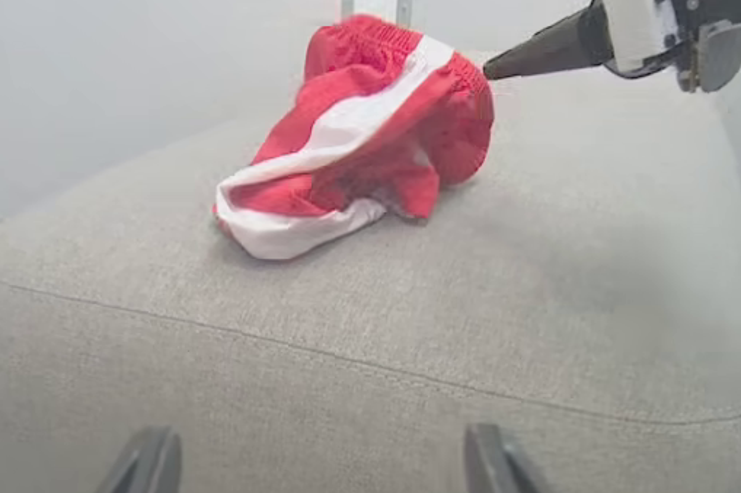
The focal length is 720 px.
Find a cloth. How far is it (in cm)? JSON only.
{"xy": [383, 133], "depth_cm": 39.9}
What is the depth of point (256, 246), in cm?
40.3
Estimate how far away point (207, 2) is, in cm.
113.7
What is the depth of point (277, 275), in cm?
40.5
